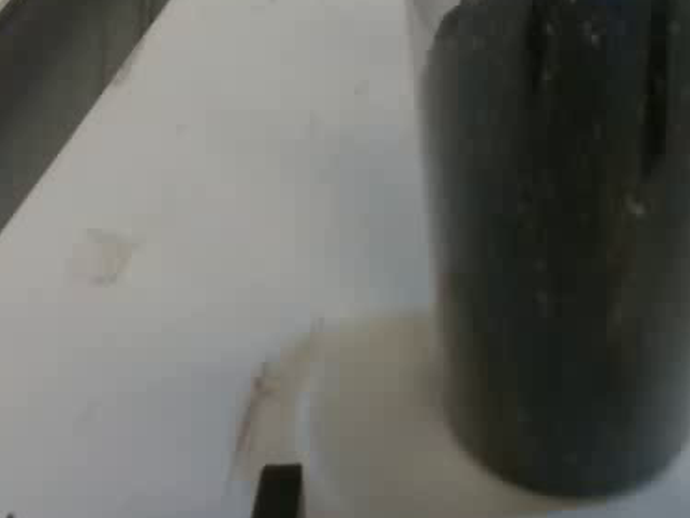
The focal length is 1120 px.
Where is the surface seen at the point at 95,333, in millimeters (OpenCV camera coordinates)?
(-74, 22, 331)

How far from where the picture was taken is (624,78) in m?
0.19

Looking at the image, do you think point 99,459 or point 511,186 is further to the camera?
point 99,459

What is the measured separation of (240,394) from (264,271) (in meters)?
0.04

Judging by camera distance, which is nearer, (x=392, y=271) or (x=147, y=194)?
(x=392, y=271)

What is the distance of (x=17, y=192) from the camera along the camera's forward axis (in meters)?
0.70

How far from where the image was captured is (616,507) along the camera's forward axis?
0.27m

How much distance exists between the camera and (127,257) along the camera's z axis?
1.146 ft

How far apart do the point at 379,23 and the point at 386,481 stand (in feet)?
0.60

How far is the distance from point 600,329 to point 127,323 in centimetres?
15.5

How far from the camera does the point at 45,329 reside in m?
0.34

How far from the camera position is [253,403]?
30.7 centimetres

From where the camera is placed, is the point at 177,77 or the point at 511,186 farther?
the point at 177,77

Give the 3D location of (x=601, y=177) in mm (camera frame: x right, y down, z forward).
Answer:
(46, -14, 201)

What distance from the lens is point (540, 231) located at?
0.697ft

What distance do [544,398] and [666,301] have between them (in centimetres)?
3.6

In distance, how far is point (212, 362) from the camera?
31.8cm

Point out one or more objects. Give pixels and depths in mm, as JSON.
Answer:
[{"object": "jar", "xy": [590, 212], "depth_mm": 207}]
